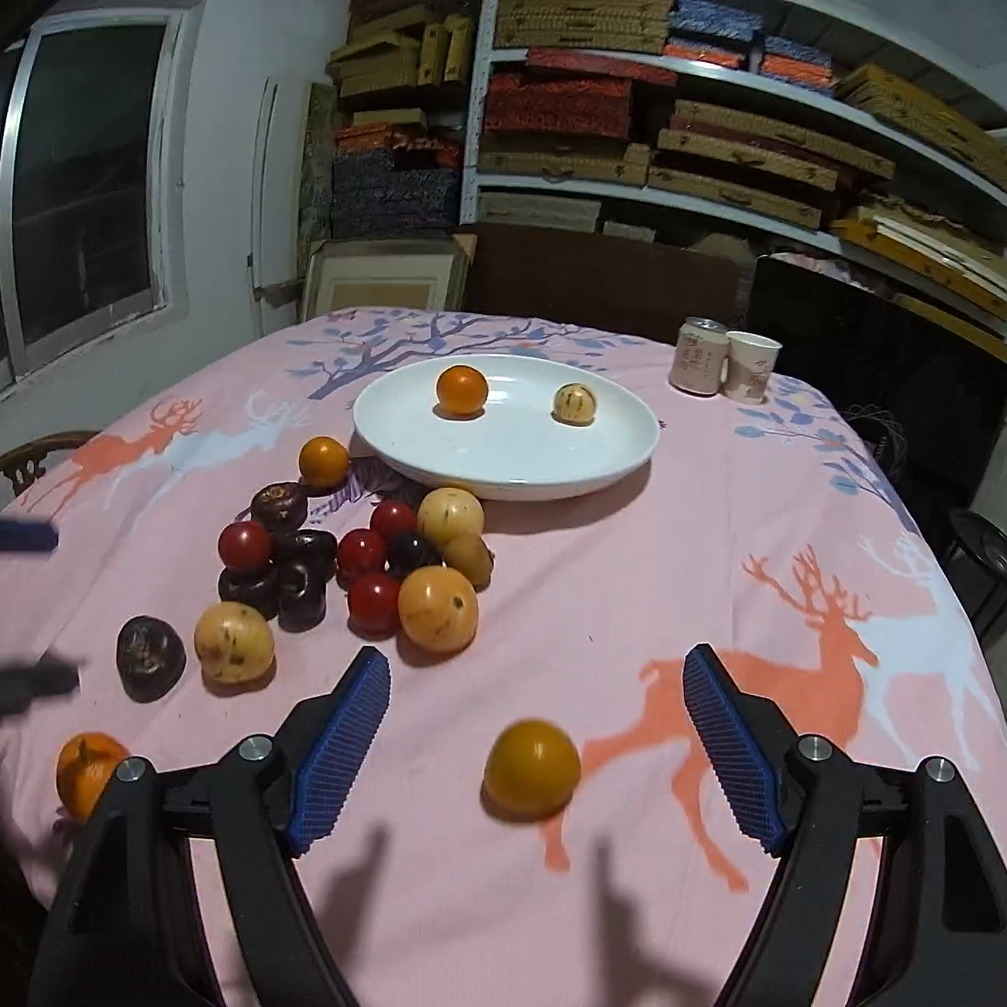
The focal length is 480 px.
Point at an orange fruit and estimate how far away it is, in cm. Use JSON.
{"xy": [462, 390], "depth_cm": 40.7}
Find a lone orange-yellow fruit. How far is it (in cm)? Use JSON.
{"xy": [532, 768], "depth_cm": 15.8}
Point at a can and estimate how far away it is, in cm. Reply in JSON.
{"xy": [699, 357], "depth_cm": 53.9}
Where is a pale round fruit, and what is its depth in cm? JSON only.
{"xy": [575, 403], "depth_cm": 42.5}
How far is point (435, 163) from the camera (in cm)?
136.5
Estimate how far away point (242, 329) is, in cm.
133.2
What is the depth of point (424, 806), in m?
0.17
